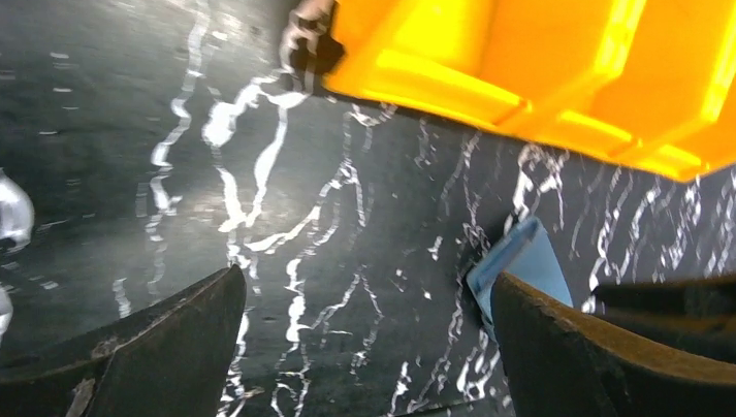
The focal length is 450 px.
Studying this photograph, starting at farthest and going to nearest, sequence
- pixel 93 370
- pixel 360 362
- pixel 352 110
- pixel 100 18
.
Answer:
pixel 360 362
pixel 352 110
pixel 100 18
pixel 93 370

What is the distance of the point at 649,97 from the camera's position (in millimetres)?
304

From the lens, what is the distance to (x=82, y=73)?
0.17 meters

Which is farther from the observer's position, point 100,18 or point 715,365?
point 100,18

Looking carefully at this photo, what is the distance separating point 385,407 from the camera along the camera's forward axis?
319 millimetres

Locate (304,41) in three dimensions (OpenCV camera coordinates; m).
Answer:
(-0.030, -0.079, 0.215)

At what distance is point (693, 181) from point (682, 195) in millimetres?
21

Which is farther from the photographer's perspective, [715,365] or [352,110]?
[352,110]

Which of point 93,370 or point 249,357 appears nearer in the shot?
point 93,370

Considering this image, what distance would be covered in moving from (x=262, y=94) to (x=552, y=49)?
0.15 m

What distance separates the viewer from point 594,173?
0.37 metres

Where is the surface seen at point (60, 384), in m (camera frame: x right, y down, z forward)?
(-0.043, 0.025, 0.062)

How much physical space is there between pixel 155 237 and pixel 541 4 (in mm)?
229

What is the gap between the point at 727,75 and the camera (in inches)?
10.88

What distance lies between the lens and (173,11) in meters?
0.18

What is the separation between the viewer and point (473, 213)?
0.31m

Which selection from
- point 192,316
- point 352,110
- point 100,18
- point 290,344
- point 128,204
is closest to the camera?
point 192,316

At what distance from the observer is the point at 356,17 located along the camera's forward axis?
198 millimetres

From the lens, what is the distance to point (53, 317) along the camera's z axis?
0.19 meters

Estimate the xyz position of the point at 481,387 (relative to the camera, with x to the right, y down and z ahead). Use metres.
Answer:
(0.097, 0.152, 0.374)

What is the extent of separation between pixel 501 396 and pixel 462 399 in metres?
0.05

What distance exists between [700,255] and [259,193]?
0.57 meters

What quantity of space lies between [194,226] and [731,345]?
259 mm
